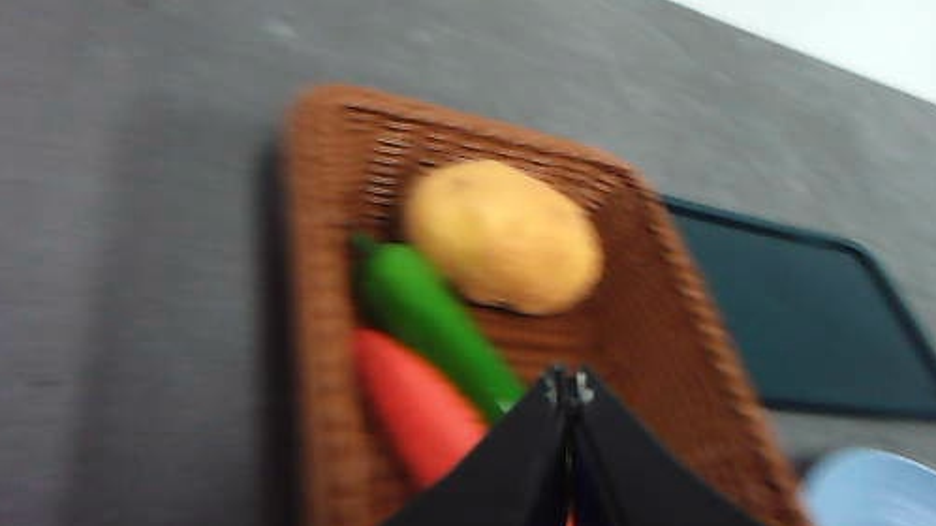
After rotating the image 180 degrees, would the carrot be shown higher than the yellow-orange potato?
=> Yes.
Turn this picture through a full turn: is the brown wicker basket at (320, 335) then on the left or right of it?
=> Left.
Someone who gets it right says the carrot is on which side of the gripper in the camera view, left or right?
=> Left.
